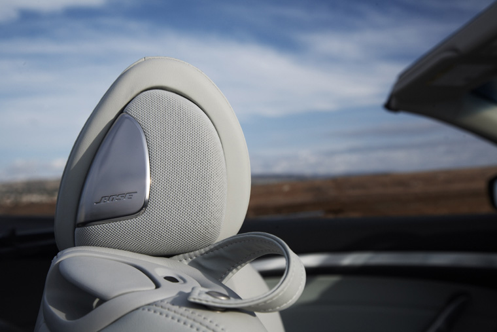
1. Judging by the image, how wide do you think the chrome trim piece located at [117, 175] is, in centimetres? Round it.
7cm or so.
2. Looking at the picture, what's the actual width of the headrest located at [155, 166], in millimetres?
204mm, roughly.
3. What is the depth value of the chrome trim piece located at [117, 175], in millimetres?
The depth is 640mm.
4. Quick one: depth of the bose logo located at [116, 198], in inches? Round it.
The bose logo located at [116, 198] sits about 25in away.
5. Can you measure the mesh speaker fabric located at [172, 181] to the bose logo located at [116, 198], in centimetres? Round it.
Somewhere around 6cm.
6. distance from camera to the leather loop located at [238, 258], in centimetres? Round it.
That's 67cm.
